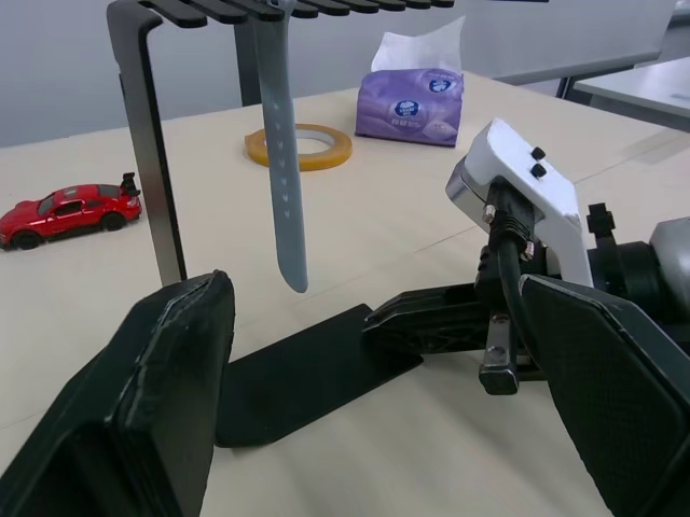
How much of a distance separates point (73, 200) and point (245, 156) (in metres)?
0.191

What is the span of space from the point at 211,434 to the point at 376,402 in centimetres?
15.8

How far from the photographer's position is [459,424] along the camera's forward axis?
0.214 metres

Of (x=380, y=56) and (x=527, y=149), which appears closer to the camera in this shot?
(x=527, y=149)

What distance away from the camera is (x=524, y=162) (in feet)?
0.558

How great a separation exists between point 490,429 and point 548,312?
0.148 metres

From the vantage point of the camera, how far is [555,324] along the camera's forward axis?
85 millimetres

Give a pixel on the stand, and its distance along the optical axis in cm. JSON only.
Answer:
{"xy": [147, 183], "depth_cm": 14.7}

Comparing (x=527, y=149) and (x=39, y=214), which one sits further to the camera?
(x=39, y=214)

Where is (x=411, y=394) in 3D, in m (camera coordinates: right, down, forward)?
(0.036, 0.074, 0.228)

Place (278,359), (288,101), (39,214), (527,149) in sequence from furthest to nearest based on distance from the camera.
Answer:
(39,214)
(278,359)
(527,149)
(288,101)

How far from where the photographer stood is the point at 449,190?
18.7cm

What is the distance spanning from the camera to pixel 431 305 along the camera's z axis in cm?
22.6

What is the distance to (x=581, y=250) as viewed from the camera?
167 mm

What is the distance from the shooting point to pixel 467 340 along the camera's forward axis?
0.220 meters

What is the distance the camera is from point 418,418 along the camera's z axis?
21.6cm

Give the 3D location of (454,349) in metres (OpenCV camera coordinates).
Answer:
(0.059, 0.049, 0.228)

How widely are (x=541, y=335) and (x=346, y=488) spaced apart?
13.3 centimetres
